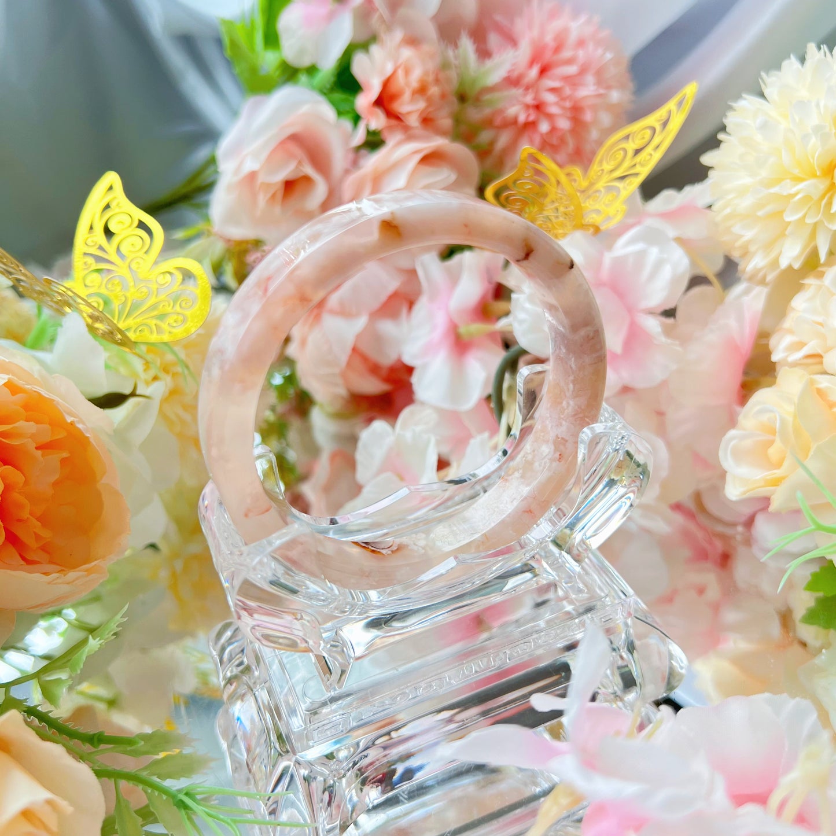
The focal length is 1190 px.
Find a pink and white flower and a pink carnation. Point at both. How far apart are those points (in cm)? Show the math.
Pink and white flower: at (623, 302), depth ≈ 25.0 cm
Pink carnation: at (404, 85), depth ≈ 27.7 cm
Gap in the image plane ≈ 7.0 cm
Depth gap = 27.7 - 25.0 = 2.7 cm
Straight-line distance = √(gap in the image plane² + depth gap²) = √(7.0² + 2.7²) = 7.5 cm
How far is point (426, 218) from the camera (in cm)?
19.8
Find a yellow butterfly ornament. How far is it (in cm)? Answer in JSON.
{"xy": [600, 179], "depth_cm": 26.0}
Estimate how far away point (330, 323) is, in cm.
28.6
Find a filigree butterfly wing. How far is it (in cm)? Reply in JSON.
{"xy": [135, 270], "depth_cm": 25.4}
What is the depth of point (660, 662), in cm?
22.9
